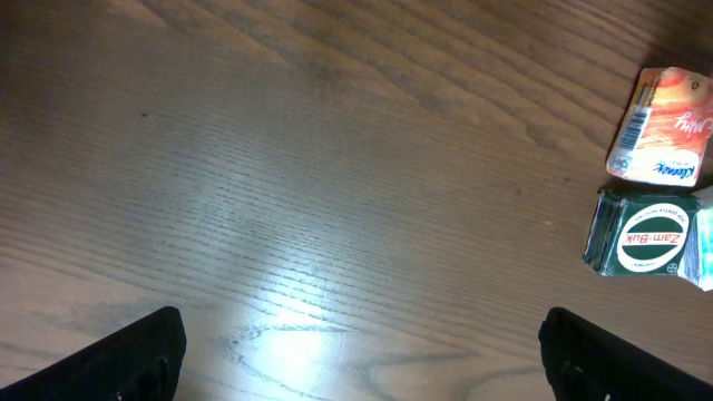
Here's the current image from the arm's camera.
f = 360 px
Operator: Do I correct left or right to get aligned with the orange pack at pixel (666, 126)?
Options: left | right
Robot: right
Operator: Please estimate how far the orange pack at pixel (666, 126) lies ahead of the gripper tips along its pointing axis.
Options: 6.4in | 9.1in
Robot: 6.4in
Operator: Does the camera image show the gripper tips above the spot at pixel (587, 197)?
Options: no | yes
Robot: no
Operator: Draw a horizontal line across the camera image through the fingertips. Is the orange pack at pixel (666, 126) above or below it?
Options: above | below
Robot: above
